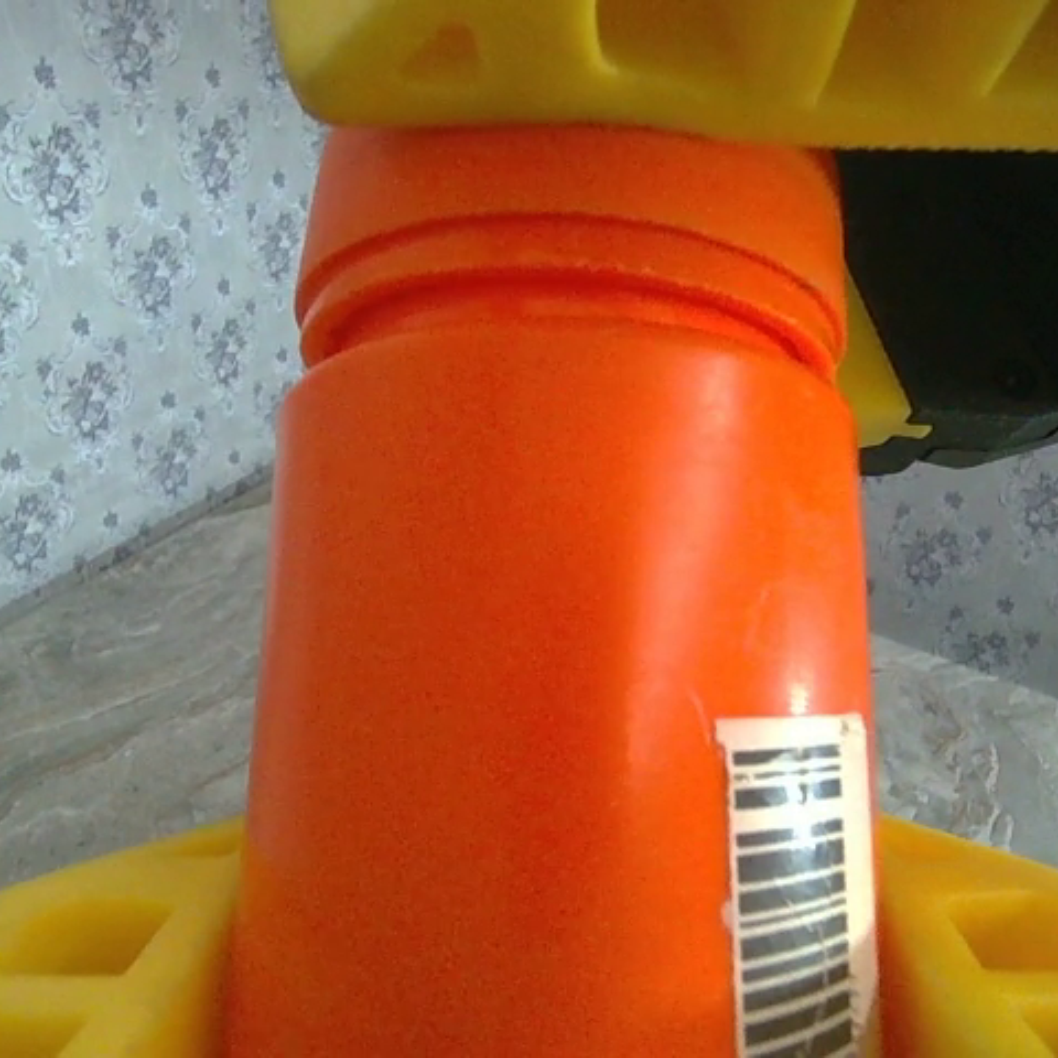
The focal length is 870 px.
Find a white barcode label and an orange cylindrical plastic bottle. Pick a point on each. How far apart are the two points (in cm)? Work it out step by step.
White barcode label: at (799, 772), depth ≈ 5.9 cm
Orange cylindrical plastic bottle: at (567, 552), depth ≈ 5.6 cm
Difference in the image plane ≈ 2.2 cm
Depth difference = 5.9 - 5.6 = 0.3 cm
Straight-line distance = √(difference in the image plane² + depth difference²) = √(2.2² + 0.3²) = 2.2 cm
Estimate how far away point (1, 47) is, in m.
0.410
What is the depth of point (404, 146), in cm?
6.4
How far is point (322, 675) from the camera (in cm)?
6.0
